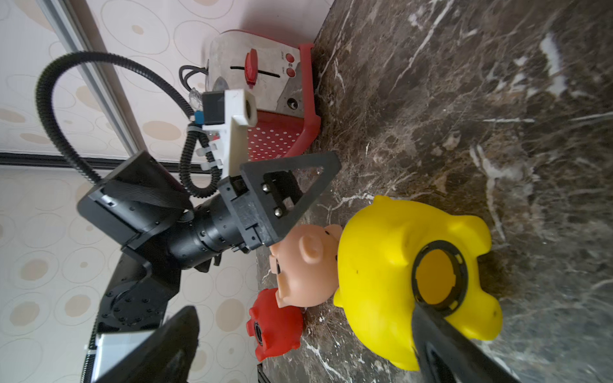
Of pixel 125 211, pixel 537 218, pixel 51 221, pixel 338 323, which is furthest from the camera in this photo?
pixel 51 221

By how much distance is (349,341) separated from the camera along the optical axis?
1.063ft

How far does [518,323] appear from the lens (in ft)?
0.501

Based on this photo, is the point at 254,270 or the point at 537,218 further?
the point at 254,270

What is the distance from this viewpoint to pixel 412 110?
9.14 inches

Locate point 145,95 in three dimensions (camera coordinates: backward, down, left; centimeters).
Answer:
(-56.2, -23.3, 41.7)

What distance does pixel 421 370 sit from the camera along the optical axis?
0.291 ft

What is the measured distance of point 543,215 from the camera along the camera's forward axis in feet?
0.469

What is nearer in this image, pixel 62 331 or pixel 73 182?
pixel 62 331

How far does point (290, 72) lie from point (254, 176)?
28.1 cm

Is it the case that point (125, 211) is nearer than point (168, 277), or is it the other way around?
point (125, 211)

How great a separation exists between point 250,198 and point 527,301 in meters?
0.210

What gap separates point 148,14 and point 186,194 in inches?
15.46

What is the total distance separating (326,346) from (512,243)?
330 mm

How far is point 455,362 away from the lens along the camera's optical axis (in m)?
0.069

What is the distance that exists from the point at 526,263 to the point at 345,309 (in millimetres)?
127

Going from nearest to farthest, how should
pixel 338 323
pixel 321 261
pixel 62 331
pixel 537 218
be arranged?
pixel 537 218 < pixel 321 261 < pixel 338 323 < pixel 62 331

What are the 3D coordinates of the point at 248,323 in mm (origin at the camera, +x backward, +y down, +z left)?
(-455, 258, 122)

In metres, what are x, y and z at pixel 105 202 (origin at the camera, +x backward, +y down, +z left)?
(-0.181, 0.008, 0.168)

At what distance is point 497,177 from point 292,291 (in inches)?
9.87

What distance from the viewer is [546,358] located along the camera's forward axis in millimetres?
141

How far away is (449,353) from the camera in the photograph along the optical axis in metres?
0.072

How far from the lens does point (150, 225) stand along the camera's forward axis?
19.9cm
